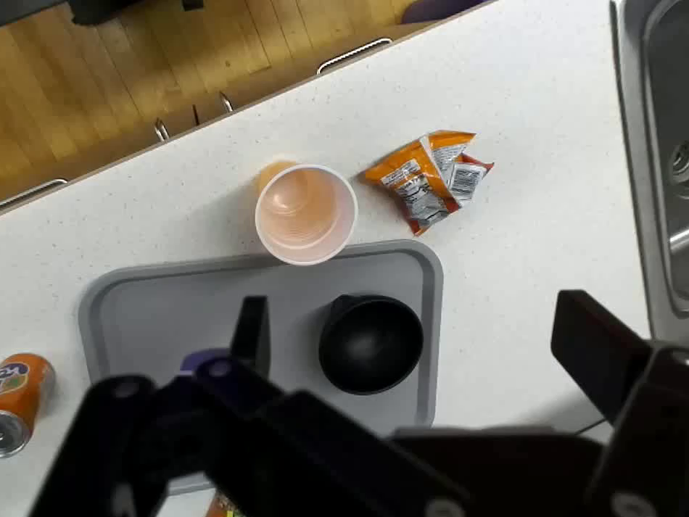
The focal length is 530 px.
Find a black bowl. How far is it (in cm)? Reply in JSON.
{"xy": [371, 344], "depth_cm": 63.8}
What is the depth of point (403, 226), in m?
0.621
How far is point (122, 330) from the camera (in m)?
0.585
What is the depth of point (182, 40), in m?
1.284
